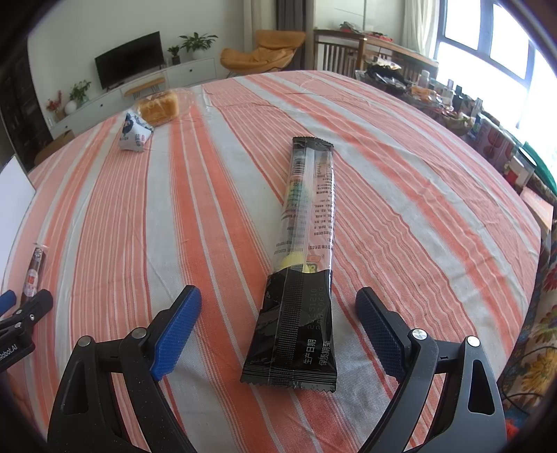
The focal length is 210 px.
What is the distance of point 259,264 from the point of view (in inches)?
5.19

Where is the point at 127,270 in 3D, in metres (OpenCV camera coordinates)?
(-0.107, 0.029, 0.127)

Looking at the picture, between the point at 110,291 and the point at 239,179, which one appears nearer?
the point at 110,291

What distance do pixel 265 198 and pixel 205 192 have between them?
0.172ft

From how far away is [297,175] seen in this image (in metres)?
0.168

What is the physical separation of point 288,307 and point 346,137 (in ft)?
0.698

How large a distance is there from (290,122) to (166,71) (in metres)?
2.615

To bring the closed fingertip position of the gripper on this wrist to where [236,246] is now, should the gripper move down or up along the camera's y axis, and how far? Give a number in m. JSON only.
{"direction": "up", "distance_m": 0.026}

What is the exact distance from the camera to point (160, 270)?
0.129 meters

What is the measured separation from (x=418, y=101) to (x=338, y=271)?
63.5cm

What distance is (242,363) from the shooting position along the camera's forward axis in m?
0.095

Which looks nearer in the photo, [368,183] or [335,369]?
[335,369]

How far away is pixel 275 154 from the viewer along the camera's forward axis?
0.206 metres

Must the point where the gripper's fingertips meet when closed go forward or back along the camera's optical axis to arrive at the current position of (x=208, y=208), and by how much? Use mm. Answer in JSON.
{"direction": "forward", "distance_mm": 33}

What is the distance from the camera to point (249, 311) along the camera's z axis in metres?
0.113

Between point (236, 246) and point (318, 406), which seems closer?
point (318, 406)

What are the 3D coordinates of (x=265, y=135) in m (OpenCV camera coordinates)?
(-0.012, -0.110, 0.233)

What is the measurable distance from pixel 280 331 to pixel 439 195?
0.658ft

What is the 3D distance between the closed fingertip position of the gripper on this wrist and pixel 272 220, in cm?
5.0

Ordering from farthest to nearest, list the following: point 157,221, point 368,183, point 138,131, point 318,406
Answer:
point 138,131 > point 368,183 > point 157,221 > point 318,406

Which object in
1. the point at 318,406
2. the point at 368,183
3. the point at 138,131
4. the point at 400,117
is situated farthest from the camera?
the point at 400,117

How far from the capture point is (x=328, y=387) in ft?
0.250

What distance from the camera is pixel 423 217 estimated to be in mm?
153

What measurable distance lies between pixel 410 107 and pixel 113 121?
0.683 metres

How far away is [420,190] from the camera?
0.174 m

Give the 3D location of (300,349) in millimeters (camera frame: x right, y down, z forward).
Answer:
(12, 55, 88)

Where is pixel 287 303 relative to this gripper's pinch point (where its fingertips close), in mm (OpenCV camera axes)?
(5, 0, -25)
